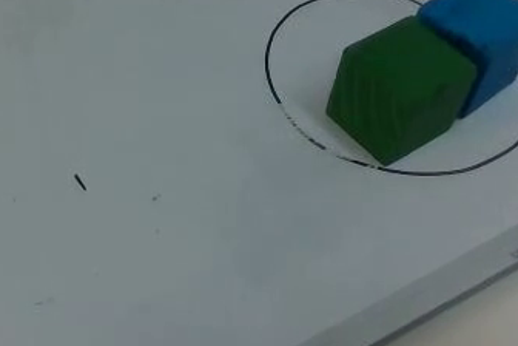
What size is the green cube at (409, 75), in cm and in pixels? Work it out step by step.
Real size ≈ 6.8 cm
Opposite edges: (354, 137), (443, 38)
Size in the image = sqrt((443 - 354)^2 + (137 - 38)^2) = 133 px
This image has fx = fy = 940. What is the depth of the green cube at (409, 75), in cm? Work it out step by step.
Distance from the camera = focal length * real size / size in the image = 940 * 6.8 / 133 = 48.1 cm
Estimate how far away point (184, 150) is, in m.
0.519
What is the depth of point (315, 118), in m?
0.535
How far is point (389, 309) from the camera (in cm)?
45.4
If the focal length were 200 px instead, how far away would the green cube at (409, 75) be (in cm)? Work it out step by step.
Distance from the camera = focal length * real size / size in the image = 200 * 6.8 / 133 = 10.2 cm
